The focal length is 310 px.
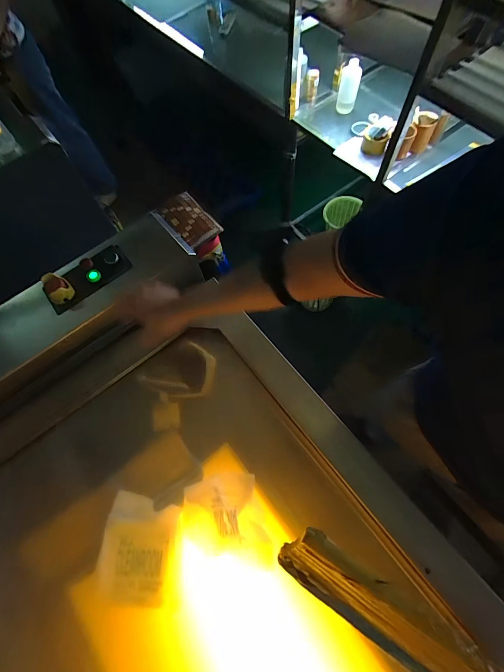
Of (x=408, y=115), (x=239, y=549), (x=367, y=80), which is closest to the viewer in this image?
(x=239, y=549)

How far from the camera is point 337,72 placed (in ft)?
4.119

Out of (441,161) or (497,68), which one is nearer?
(497,68)

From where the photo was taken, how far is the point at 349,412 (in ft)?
4.339

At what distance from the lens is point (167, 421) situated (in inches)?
32.04

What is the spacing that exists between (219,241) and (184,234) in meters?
0.164

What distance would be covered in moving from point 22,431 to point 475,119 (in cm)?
136.1

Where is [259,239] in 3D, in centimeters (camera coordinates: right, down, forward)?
(3.5, -47.4, 151.1)

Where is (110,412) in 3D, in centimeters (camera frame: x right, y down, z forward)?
(-37.4, 20.1, 81.3)

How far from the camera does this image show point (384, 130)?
110.5cm

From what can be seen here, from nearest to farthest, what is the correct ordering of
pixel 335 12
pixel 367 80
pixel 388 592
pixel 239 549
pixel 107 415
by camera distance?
pixel 388 592 → pixel 239 549 → pixel 107 415 → pixel 335 12 → pixel 367 80

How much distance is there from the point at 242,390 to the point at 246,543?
0.367 meters

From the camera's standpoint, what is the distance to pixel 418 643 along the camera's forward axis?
438 millimetres

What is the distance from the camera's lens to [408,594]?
1.442 ft

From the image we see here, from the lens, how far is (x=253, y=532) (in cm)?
67.5

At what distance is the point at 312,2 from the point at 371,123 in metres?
0.430

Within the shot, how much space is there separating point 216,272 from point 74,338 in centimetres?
96.1

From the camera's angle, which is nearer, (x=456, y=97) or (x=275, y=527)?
(x=275, y=527)

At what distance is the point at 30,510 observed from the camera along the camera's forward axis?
28.32 inches

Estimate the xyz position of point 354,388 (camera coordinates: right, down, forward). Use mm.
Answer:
(439, 226, 1319)

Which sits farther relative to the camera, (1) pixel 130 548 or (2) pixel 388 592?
(1) pixel 130 548

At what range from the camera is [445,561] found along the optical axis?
0.666 meters

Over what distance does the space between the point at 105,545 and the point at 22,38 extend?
1.918 meters
